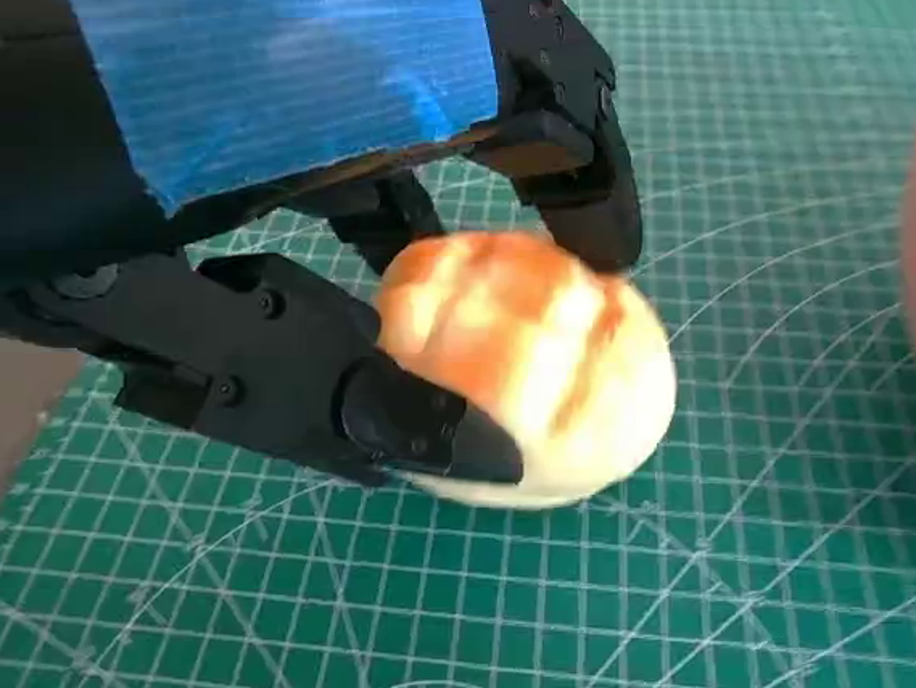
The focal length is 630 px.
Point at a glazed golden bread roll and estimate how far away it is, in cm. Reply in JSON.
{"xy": [503, 318], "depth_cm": 13.9}
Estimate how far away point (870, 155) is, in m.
0.245
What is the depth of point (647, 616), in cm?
14.7
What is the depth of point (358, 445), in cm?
9.2
